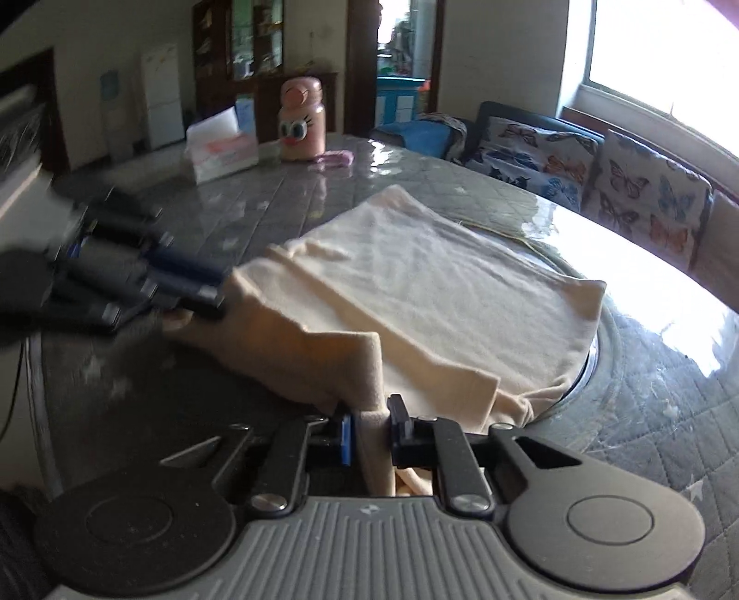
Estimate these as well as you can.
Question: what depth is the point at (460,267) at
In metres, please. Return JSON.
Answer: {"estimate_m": 0.325}

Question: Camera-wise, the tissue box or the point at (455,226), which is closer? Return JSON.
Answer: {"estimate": "point at (455,226)"}

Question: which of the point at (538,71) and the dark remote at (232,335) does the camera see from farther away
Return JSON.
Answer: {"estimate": null}

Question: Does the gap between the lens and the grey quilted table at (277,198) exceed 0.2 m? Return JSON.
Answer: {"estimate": true}

